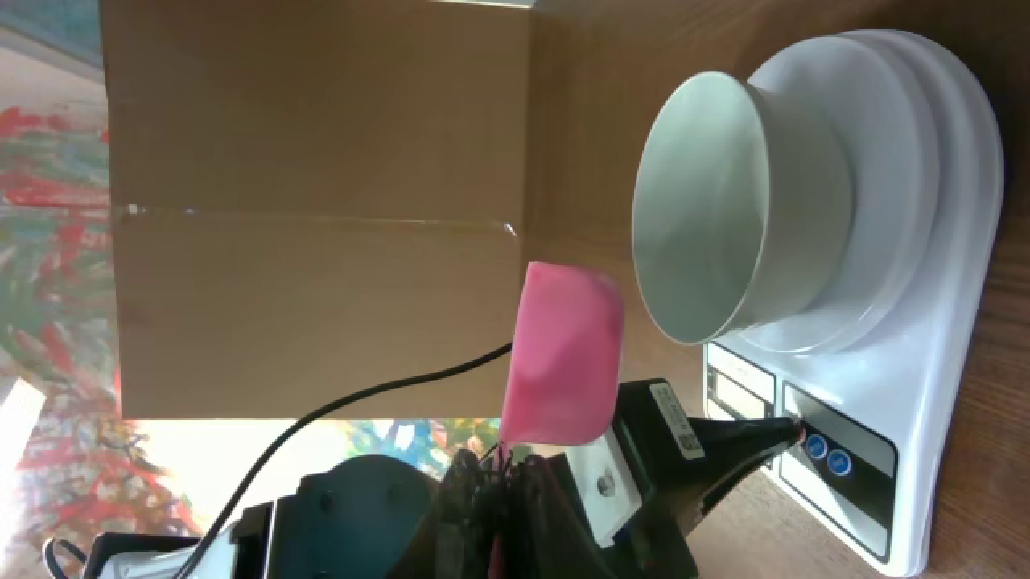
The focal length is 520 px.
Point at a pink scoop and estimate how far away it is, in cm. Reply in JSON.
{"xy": [564, 375], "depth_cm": 10.3}
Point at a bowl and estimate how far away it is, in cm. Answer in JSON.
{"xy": [742, 195], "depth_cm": 26.6}
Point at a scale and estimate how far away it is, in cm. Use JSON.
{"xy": [848, 367], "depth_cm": 22.2}
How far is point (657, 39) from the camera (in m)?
0.46
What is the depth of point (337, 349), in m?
1.04
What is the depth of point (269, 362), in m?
1.02
